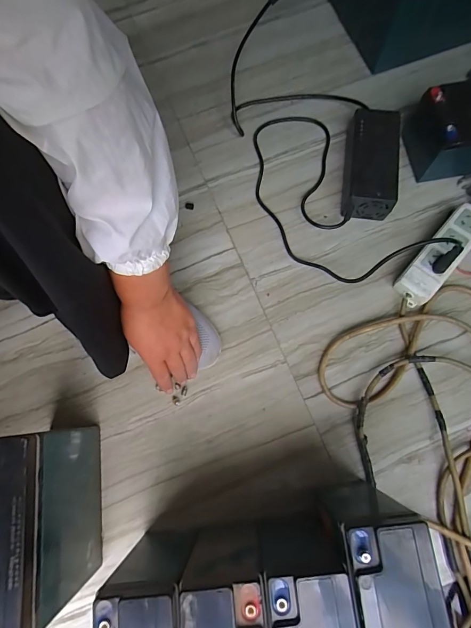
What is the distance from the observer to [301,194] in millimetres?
600

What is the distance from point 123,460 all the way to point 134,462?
1.5cm

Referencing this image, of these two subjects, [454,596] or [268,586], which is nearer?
[268,586]

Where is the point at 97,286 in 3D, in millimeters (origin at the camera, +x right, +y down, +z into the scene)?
(-122, -25, 313)

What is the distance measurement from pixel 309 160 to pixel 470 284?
0.333 m

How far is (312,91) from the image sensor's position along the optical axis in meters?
0.677

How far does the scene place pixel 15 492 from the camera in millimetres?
328

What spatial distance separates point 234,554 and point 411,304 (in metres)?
0.413

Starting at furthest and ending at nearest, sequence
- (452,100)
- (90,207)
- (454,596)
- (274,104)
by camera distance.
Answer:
(274,104) → (452,100) → (454,596) → (90,207)

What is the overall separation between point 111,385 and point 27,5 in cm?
45.1

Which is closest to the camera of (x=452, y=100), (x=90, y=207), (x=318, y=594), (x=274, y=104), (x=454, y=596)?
(x=90, y=207)

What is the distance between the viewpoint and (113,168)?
0.240m

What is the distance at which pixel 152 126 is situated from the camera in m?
0.255

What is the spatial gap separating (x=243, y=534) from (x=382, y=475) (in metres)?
0.207

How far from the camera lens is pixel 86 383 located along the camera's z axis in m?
0.522

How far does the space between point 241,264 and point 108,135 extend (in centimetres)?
35.7

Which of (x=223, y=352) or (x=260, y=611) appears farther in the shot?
(x=223, y=352)

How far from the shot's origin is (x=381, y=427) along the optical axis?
0.497 metres

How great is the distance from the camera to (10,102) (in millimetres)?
173

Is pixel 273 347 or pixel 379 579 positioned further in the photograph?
pixel 273 347

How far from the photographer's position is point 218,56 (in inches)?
27.42

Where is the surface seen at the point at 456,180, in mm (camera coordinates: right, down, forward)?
(377, -228, 602)

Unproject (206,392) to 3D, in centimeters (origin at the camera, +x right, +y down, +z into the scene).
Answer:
(-4.1, 11.4, 51.2)
